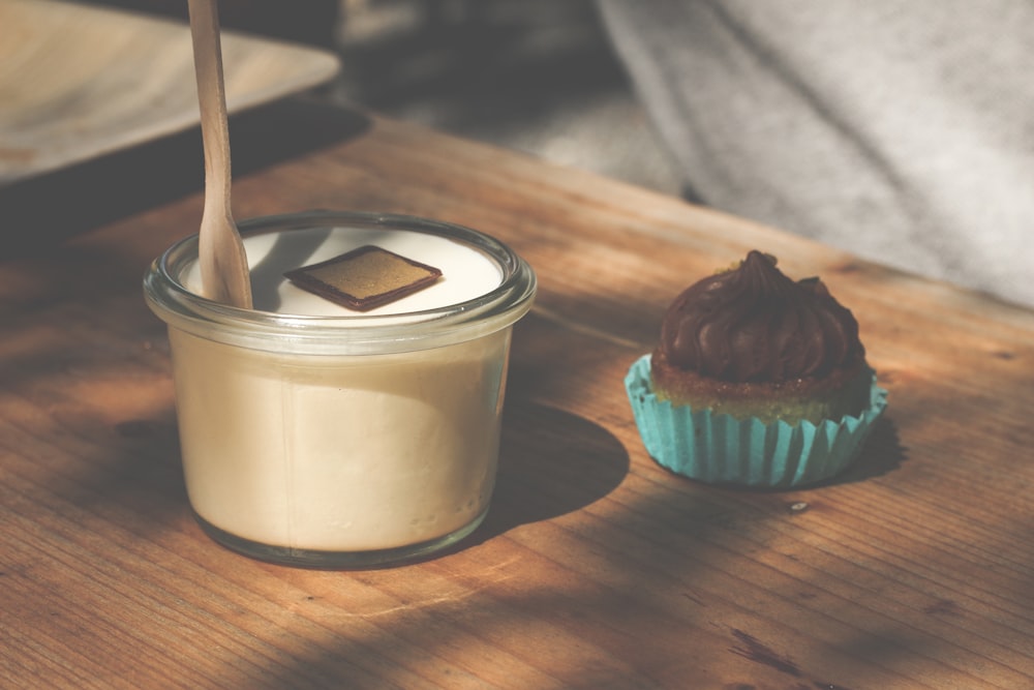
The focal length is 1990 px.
Of the glass jar @ column 342, row 392 and the cupcake, the more distant from the viewpoint is the cupcake.
Along its longest axis, the chocolate square measures 0.038 m.
A grasp on the glass jar @ column 342, row 392 requires a jaw opening of about 0.098 m.
Out of the jar rim and the teal cupcake liner @ column 744, row 440, the one further from the camera is the teal cupcake liner.
